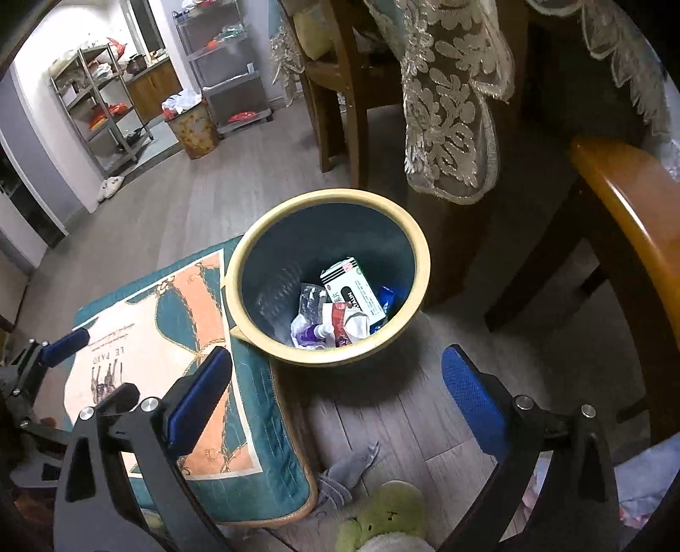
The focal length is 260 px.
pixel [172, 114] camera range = 93.7 centimeters.
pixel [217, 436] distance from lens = 23.9 centimeters.
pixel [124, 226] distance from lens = 97.6 centimeters.
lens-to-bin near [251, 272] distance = 35.9 centimeters.
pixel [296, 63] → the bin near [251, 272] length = 71.5 centimeters.
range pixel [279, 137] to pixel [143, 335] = 107.9 centimeters.
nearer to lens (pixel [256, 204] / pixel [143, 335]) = Pixel [143, 335].
